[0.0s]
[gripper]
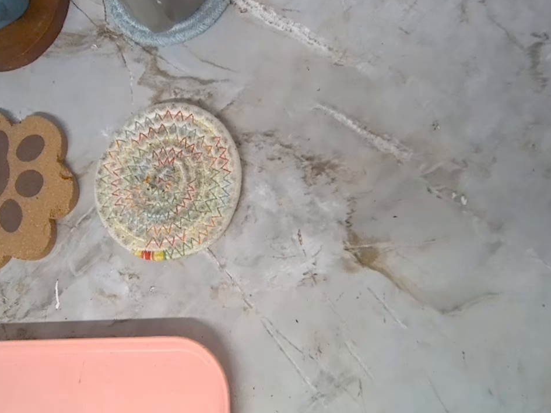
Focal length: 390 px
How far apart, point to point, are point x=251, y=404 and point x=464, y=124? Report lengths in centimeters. 20.6 centimetres
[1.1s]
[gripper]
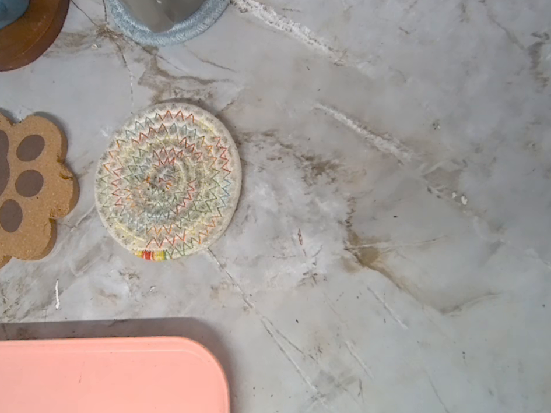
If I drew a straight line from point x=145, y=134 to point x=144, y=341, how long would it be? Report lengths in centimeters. 13.3 centimetres
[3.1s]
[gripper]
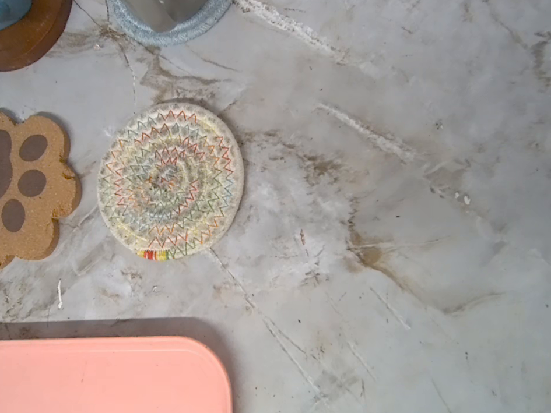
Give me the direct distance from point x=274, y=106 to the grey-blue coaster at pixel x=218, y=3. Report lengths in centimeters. 8.5 centimetres
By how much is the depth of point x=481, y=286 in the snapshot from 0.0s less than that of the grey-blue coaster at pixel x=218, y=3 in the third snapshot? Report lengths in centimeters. 5.3 centimetres
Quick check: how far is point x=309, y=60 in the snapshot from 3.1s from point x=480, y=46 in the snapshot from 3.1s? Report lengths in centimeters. 10.5 centimetres
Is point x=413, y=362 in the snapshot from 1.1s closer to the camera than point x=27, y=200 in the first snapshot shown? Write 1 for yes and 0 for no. 1
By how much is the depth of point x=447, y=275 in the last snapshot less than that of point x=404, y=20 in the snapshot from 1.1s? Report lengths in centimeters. 3.6 centimetres
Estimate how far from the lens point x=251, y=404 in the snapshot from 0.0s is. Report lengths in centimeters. 23.5 centimetres
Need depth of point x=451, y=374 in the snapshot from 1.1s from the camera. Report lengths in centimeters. 22.8 centimetres
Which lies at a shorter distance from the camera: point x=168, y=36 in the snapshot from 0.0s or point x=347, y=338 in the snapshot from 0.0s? Point x=347, y=338 in the snapshot from 0.0s
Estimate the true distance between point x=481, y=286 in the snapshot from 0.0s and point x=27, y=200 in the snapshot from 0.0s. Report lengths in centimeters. 30.8 centimetres
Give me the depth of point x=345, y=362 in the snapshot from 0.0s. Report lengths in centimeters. 23.5 centimetres
